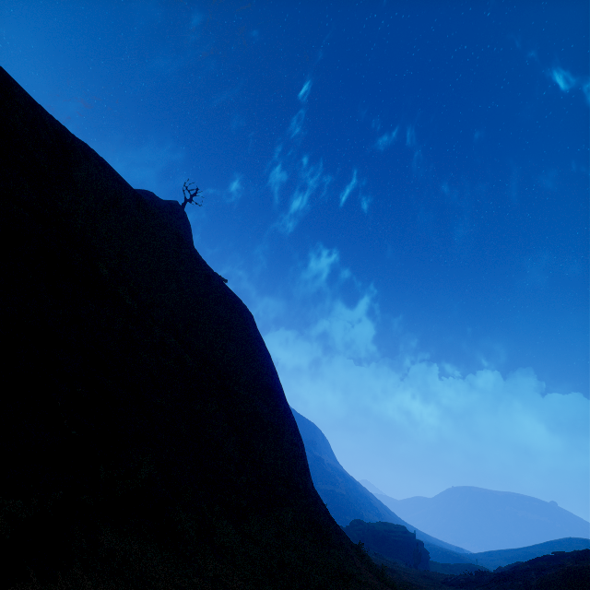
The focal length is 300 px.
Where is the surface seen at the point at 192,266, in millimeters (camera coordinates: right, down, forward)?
(-5983, -1637, 17172)

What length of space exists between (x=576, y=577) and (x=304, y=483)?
12.4 metres

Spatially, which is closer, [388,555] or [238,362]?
[238,362]

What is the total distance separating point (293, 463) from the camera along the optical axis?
13.5 meters

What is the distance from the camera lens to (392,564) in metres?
29.0

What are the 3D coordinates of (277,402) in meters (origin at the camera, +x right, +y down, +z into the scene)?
(-0.99, 5.93, 16.30)

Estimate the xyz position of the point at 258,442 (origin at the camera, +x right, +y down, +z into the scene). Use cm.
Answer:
(-151, 611, 1226)

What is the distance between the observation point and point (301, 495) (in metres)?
12.1

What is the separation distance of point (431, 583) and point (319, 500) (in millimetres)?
19525

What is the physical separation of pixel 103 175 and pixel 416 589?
24624 mm

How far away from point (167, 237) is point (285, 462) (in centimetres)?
1223

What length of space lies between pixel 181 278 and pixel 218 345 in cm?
407

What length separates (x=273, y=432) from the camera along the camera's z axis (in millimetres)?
13516

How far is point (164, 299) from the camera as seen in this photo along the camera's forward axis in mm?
13859

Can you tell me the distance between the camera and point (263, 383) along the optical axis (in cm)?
1695

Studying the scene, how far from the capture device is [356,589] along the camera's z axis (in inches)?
298

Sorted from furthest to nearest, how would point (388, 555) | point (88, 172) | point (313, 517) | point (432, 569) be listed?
point (432, 569) > point (388, 555) > point (313, 517) > point (88, 172)

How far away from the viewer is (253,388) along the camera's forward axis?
51.8 ft

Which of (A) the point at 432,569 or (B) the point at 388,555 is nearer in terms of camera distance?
(B) the point at 388,555

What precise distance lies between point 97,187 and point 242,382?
10.7m

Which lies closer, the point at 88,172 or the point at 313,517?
the point at 88,172

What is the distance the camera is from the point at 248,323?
19.2 metres

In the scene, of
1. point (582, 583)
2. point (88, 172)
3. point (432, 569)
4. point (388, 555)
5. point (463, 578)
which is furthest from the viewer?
point (432, 569)
